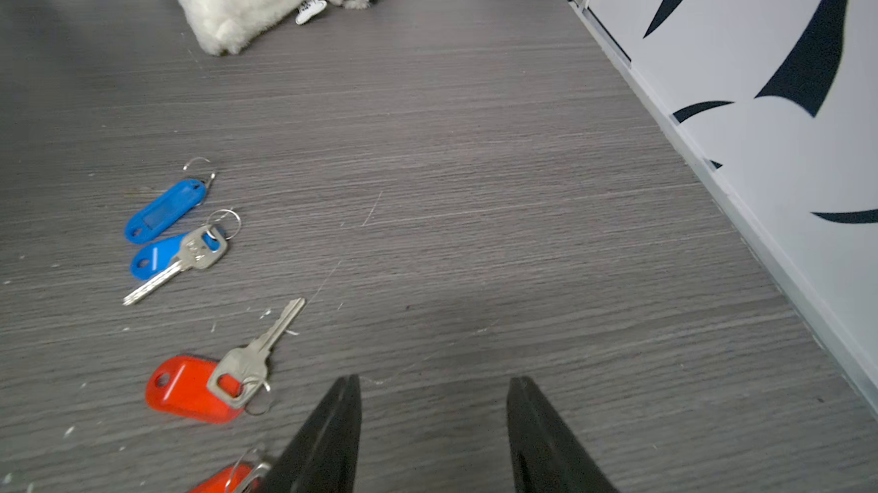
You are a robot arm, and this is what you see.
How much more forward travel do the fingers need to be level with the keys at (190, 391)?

about 38 mm

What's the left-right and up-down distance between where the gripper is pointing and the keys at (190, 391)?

118 mm to the left / 55 mm down

